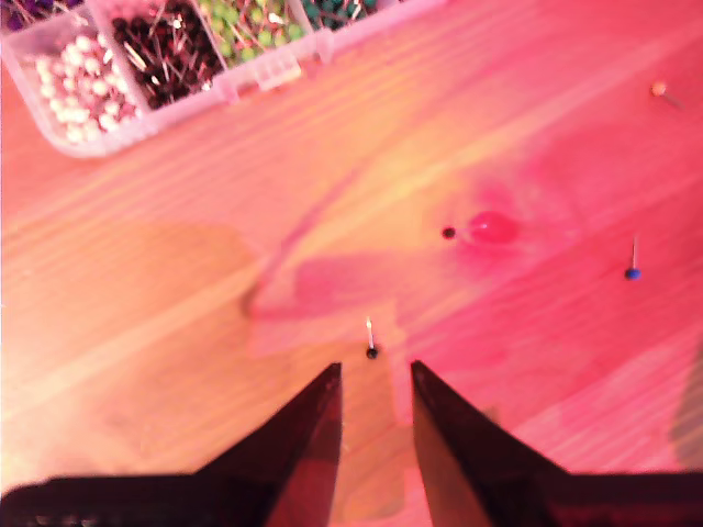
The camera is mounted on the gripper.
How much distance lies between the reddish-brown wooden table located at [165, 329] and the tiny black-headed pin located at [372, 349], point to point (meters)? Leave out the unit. 0.066
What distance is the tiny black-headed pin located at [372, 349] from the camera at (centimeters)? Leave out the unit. 16.2
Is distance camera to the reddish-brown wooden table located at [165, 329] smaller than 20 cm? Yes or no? Yes
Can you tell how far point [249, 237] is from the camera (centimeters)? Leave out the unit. 15.7
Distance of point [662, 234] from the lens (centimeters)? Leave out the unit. 17.1
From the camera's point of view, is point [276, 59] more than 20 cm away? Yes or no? No
